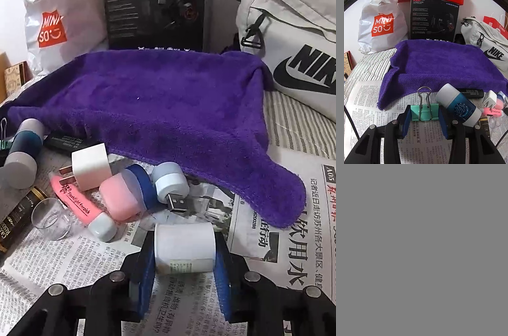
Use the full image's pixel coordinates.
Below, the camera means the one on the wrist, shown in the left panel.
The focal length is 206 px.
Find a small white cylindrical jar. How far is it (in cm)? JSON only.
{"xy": [184, 247], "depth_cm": 9.8}
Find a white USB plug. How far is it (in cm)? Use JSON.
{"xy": [170, 182], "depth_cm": 13.1}
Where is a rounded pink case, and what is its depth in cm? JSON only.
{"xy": [120, 198], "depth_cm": 12.9}
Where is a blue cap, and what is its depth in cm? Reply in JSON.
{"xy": [144, 188], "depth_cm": 13.2}
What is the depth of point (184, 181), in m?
0.135
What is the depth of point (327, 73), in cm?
18.4
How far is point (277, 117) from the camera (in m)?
0.223
